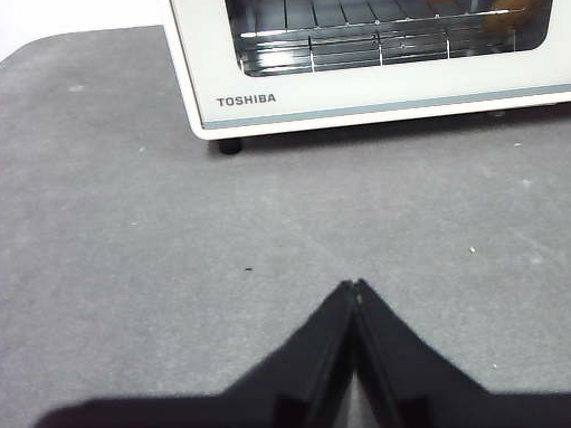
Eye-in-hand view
[INFO] vertical TCP jog to the oven near (x=557, y=6) in wrist frame (m): up by 0.069
[INFO] lateral move to align with the oven near (x=557, y=6) (m): right by 0.141
[INFO] approach-axis distance from the fingertips to the oven near (x=557, y=6) (m): 0.273
